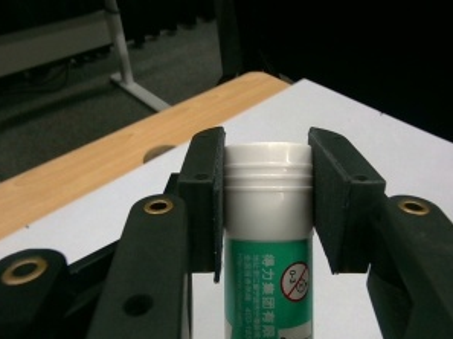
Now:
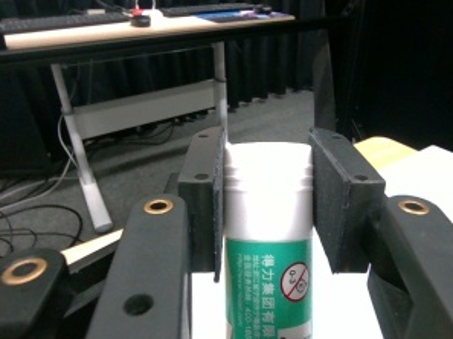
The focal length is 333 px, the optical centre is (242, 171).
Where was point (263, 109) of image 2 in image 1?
[172, 42]
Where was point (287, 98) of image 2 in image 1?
[199, 28]
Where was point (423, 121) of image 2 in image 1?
[324, 48]
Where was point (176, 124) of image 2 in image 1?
[72, 66]
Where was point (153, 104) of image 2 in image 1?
[32, 44]
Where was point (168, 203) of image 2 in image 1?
on the gripper
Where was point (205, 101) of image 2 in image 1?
[101, 37]
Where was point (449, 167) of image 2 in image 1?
[316, 101]
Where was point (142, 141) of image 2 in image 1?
[34, 88]
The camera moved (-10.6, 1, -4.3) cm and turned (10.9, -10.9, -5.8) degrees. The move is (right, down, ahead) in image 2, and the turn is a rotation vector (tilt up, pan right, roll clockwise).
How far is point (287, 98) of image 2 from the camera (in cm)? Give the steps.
Match in image 1: (199, 28)
Lens distortion: small
With the camera's turn undone = (199, 28) rotated by (-10.9, 10.9, 5.8) degrees = (274, 98)
Parallax in x = 274 - 287 = -13 px
Pixels from centre = 274 - 242 = 32 px
Depth = (focal length * move right - pixels from centre * move ahead) / parallax = (333 * (-10.6) - 32 * (-4.3)) / (-13) = (-3529.8 - (-137.6)) / (-13) = -3392.2 / (-13) = 260.9 cm
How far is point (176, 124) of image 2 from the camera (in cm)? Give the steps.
Match in image 1: (72, 66)
Lens distortion: small
With the camera's turn undone = (72, 66) rotated by (-10.9, 10.9, 5.8) degrees = (158, 126)
Parallax in x = 158 - 176 = -18 px
Pixels from centre = 158 - 242 = -84 px
Depth = (focal length * move right - pixels from centre * move ahead) / parallax = (333 * (-10.6) - (-84) * (-4.3)) / (-18) = (-3529.8 - 361.2) / (-18) = -3891 / (-18) = 216.2 cm
